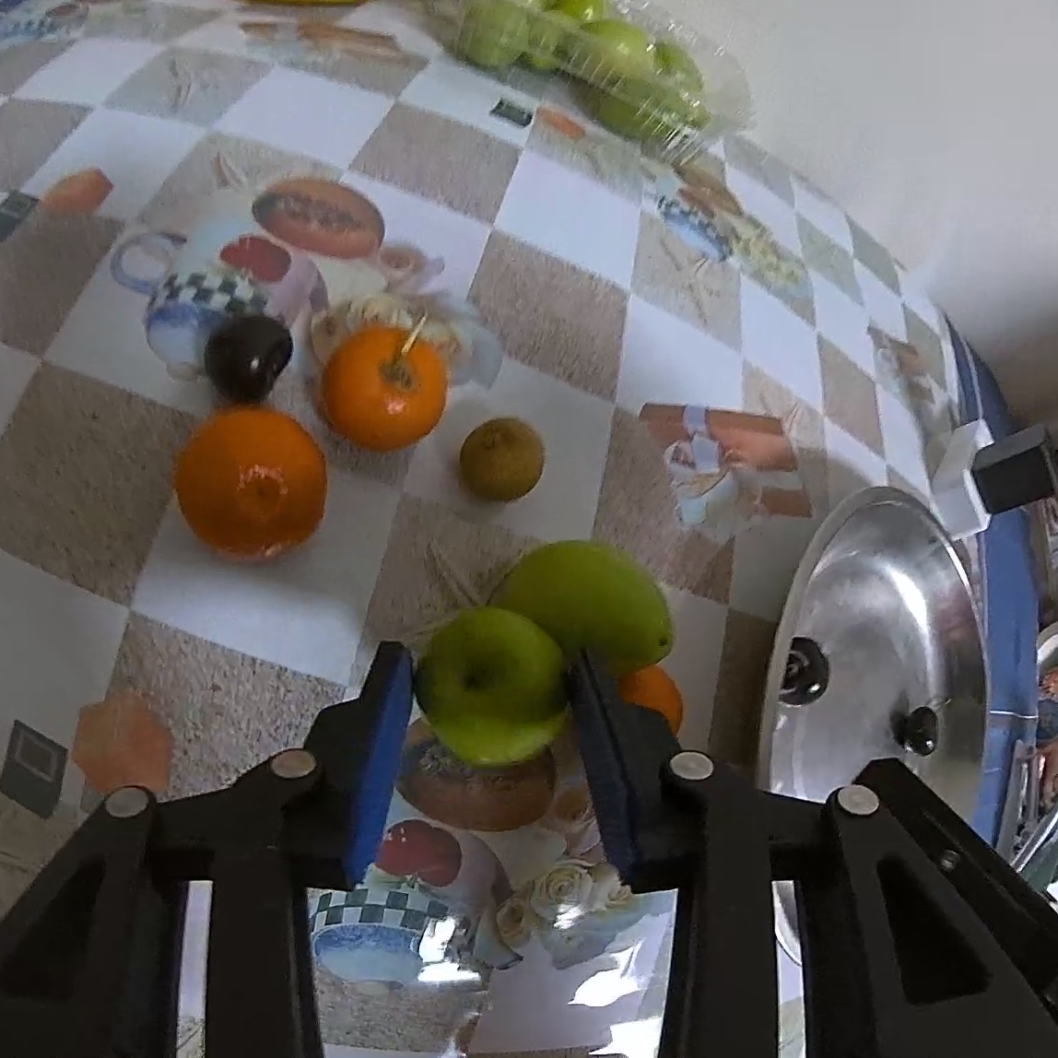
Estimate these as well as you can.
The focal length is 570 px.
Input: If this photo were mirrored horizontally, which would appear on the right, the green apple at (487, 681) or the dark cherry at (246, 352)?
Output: The dark cherry.
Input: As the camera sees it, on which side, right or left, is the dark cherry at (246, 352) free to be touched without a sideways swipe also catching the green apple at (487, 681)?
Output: Left.
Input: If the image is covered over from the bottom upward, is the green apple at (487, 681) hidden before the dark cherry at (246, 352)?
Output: Yes.
